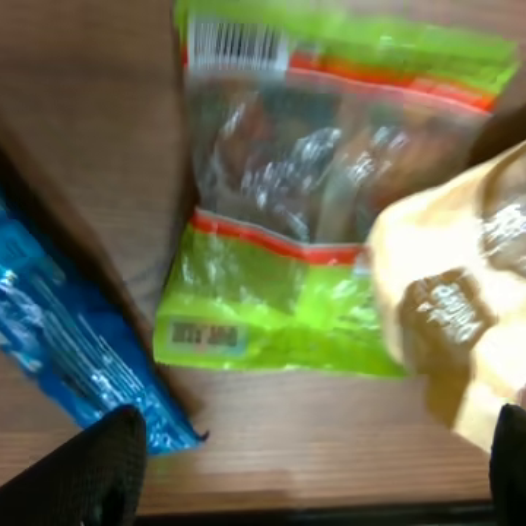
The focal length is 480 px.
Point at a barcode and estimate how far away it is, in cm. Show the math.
Position in the image: (227, 44)
Endpoints: (188, 42), (286, 46)
Size in the image = sqrt((286 - 188)^2 + (46 - 42)^2) = 98 px
Real size ≈ 3.6 cm
Depth = focal length * real size / size in the image = 480 * 3.6 / 98 = 17.6 cm
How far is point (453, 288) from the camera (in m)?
0.210
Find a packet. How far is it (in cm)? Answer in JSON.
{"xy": [44, 313], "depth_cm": 20.4}
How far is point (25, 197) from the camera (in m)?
0.213
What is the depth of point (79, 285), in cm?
21.6
